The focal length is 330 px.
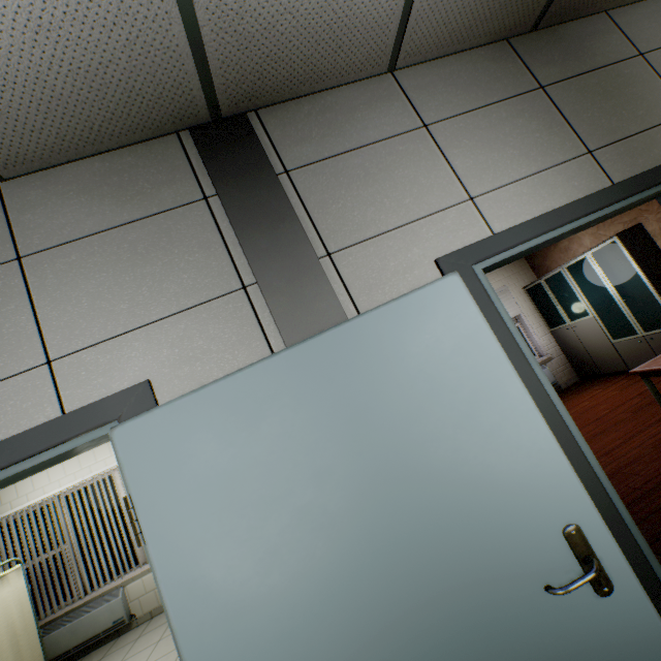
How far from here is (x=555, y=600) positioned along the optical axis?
3.56 feet

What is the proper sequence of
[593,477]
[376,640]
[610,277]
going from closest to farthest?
[376,640] < [593,477] < [610,277]

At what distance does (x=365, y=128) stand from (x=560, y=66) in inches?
53.2

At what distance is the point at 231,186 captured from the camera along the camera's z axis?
1.56m

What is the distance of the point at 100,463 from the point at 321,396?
6.26 m

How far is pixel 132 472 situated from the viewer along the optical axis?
115cm

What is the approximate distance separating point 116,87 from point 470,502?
208 cm

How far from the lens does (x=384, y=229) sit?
161cm

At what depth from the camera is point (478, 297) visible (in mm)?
1535

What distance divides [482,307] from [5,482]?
6.86 ft

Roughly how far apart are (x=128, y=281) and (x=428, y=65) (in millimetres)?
2006

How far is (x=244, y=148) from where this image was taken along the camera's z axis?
1.62m

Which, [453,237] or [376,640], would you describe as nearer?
[376,640]

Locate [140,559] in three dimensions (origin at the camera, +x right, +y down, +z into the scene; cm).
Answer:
(-314, 380, 548)

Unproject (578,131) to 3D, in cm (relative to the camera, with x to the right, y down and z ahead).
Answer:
(142, -113, 189)

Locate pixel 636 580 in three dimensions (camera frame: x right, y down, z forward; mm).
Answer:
(1021, 835, 1102)

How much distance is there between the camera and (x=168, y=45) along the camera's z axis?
128cm

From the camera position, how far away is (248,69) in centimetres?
149

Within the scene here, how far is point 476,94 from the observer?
1.89 metres

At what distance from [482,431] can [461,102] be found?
1.78 m

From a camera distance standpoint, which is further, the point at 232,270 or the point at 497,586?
the point at 232,270

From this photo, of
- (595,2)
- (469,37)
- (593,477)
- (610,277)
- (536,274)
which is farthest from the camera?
(536,274)
